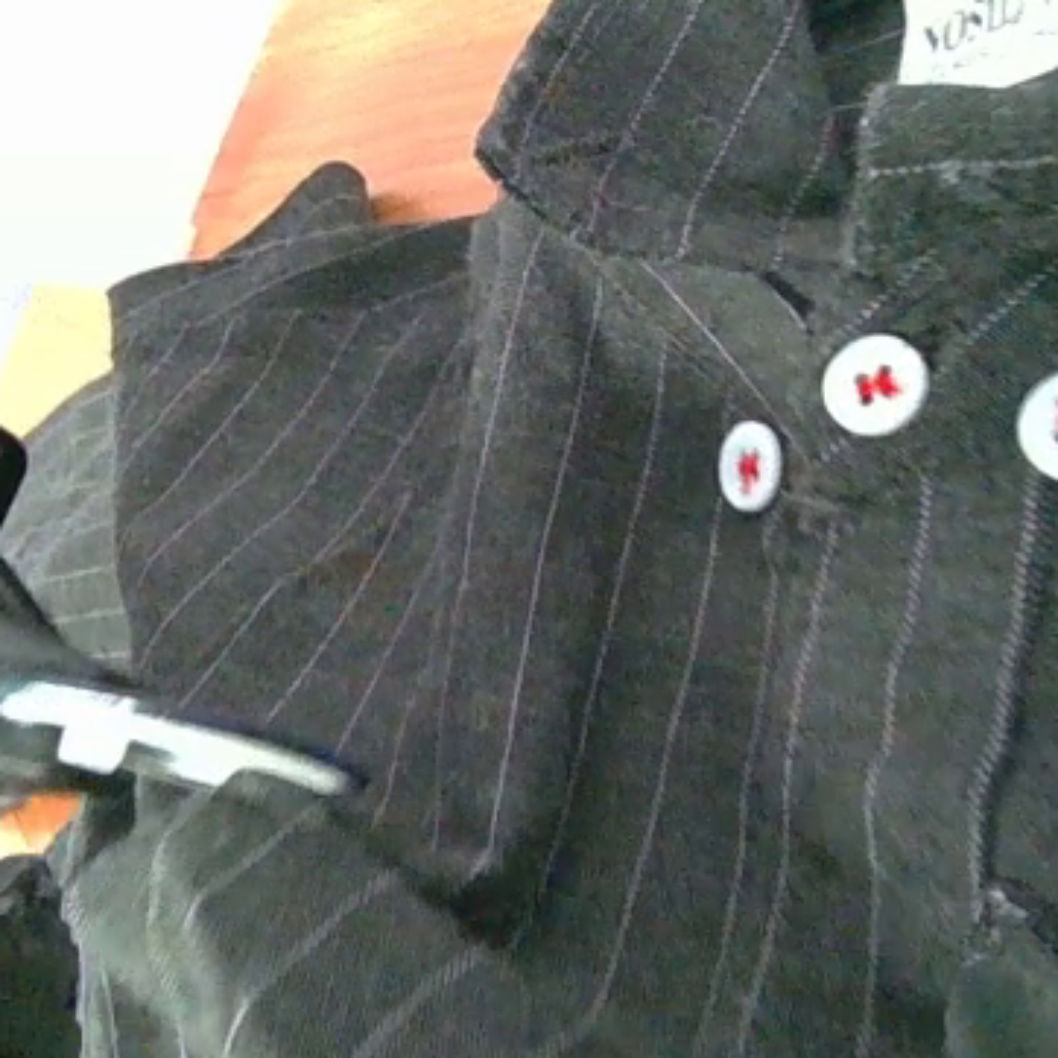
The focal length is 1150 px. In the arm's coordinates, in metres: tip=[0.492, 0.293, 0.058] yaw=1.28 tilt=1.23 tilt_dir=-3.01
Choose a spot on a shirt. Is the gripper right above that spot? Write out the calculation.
Shirt: at (939, 793)
Spot straight below the gripper: (810, 968)
Gap right in the picture ~ 0.019 m
Gap up in the picture ~ 0.013 m
Picture right, in the arm's axes = (cos(yaw), sin(yaw)) = (cos(1.28), sin(1.28)) = (0.287, 0.958)
Picture up, in the arm's axes = (-sin(yaw), cos(yaw)) = (-0.958, 0.287)
Move = gap right * picture right + gap up * picture up = 0.019 * (0.287, 0.958) + 0.013 * (-0.958, 0.287) = (-0.007, 0.022) m
Goal = tip + move = (0.492, 0.293) + (-0.007, 0.022) = (0.485, 0.315) m
Distance to move = sqrt((-0.007)**2 + 0.022**2) = 0.023 m
Lined up (within 0.02 m)? 0.023 >= 0.02, so no
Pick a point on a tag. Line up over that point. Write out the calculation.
Tag: at (998, 16)
Spot straight below the gripper: (810, 968)
Gap right in the picture ~ 0.049 m
Gap up in the picture ~ 0.098 m
Picture right, in the arm's axes = (cos(yaw), sin(yaw)) = (cos(1.28), sin(1.28)) = (0.287, 0.958)
Picture up, in the arm's axes = (-sin(yaw), cos(yaw)) = (-0.958, 0.287)
Move = gap right * picture right + gap up * picture up = 0.049 * (0.287, 0.958) + 0.098 * (-0.958, 0.287) = (-0.080, 0.075) m
Goal = tip + move = (0.492, 0.293) + (-0.080, 0.075) = (0.412, 0.368) m
Distance to move = sqrt((-0.080)**2 + 0.075**2) = 0.110 m
Lined up to begin with (within 0.02 m)? 0.110 >= 0.02, so no
